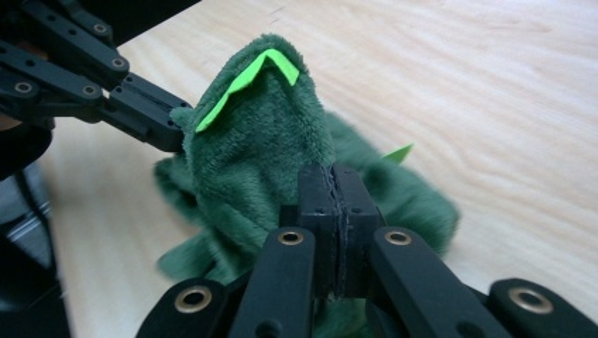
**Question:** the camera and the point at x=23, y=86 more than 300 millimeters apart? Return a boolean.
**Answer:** False

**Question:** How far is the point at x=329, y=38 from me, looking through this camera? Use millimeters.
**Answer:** 325 millimeters

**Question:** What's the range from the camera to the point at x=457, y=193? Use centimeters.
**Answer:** 18.6 centimeters

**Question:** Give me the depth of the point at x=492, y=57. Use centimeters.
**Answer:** 25.3 centimeters

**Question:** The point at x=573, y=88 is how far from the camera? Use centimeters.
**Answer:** 21.5 centimeters

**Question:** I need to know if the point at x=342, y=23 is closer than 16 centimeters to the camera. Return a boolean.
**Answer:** False

